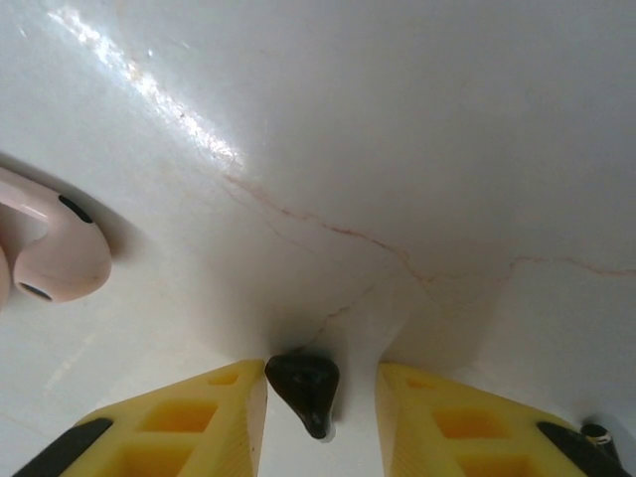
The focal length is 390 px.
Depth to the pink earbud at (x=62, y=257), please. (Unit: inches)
About 2.9 in.
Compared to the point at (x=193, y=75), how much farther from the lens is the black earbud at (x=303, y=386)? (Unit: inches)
About 0.9 in.
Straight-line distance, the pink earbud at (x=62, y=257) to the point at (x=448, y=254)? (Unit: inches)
About 2.9 in.
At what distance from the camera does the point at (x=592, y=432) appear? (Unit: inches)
About 3.4 in.
